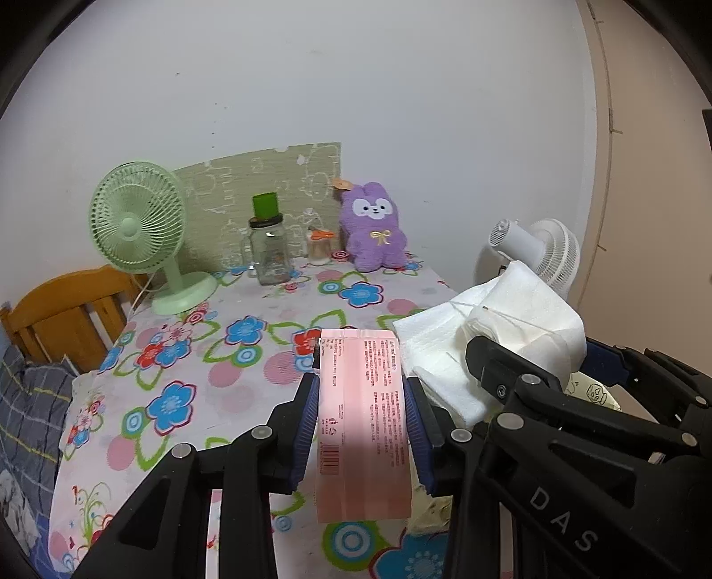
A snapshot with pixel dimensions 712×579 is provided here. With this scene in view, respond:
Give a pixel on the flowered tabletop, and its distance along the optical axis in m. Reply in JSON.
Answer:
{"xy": [214, 356], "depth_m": 0.373}

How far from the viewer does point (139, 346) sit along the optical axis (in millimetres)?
390

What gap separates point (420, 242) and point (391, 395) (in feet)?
2.29

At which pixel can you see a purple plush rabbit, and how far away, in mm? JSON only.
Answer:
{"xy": [374, 227], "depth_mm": 567}

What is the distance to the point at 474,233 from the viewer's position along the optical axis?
78.1cm

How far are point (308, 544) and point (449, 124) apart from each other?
0.86 m

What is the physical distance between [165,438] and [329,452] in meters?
0.28

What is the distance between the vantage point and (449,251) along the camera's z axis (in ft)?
2.60

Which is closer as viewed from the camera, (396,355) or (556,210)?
(396,355)

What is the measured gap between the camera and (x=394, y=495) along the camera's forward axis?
3.57 inches

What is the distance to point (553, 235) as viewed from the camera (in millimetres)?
610

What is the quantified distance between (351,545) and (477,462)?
0.19 meters

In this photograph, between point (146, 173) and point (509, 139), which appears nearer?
point (146, 173)

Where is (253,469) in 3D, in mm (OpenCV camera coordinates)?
(-28, 42, 61)

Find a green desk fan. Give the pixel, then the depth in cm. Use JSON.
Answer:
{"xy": [138, 218], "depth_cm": 32.8}

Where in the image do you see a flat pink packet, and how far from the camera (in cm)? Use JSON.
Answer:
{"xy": [363, 414], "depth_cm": 11.0}

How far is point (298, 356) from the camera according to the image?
0.37m

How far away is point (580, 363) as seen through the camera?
102 millimetres

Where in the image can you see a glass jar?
(269, 250)

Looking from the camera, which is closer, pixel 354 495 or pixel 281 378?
pixel 354 495

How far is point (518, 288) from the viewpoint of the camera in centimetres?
12.4

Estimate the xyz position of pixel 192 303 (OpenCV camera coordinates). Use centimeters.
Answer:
(-34.7, -1.7, 49.8)
